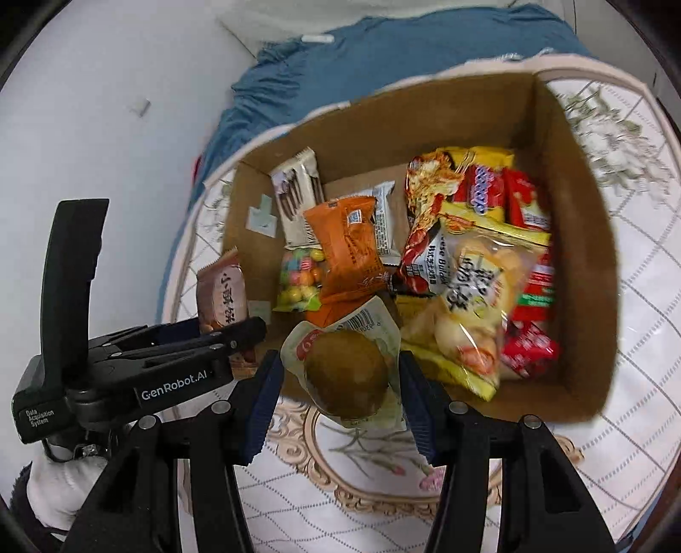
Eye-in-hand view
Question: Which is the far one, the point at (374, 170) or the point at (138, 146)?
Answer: point at (138, 146)

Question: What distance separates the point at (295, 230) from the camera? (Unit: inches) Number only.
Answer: 12.6

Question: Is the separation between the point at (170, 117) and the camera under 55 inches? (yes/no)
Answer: yes

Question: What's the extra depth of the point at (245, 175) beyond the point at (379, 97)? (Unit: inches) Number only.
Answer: 4.2

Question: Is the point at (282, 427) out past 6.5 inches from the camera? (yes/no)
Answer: yes

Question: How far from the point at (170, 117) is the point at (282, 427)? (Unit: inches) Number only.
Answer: 40.8

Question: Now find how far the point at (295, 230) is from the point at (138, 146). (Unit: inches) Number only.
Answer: 30.8

